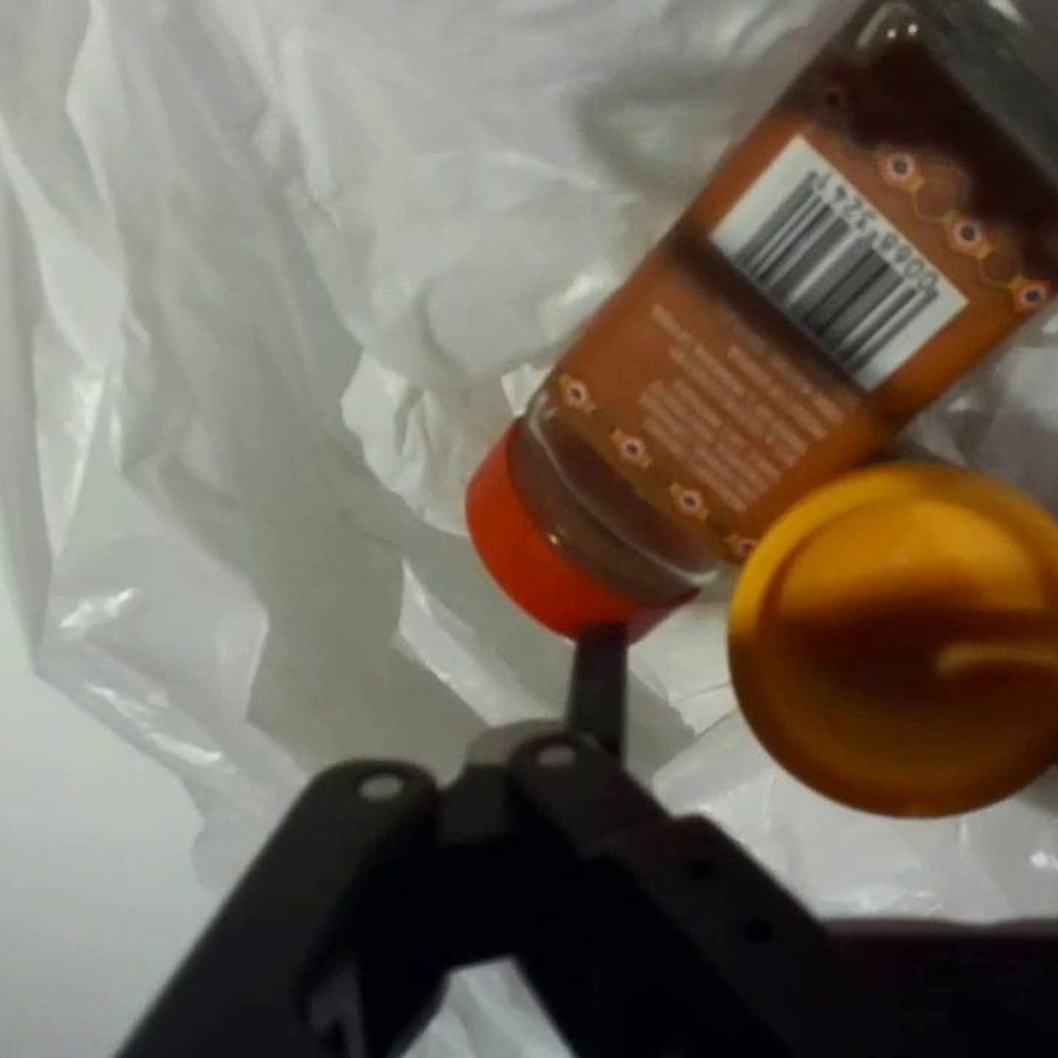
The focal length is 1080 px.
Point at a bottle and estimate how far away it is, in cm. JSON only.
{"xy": [914, 201], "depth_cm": 12.6}
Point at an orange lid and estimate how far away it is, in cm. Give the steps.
Pixel: (914, 621)
Edge pixels: (918, 466), (918, 815)
Apparent span = 815 - 466 = 349 px
Real span ≈ 4.7 cm
Depth = focal length * real span / apparent span = 1080 * 4.7 / 349 = 14.5 cm
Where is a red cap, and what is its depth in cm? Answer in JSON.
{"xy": [547, 584], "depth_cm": 15.9}
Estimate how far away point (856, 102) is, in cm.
12.3
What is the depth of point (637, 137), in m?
0.172
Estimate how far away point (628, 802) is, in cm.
11.1
